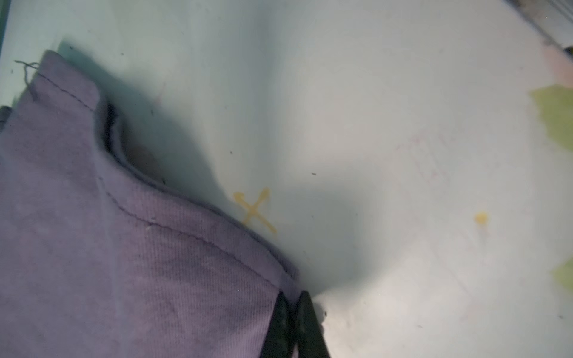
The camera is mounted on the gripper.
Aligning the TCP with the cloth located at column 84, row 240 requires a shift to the left.
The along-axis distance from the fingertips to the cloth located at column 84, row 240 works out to 0.026 m.
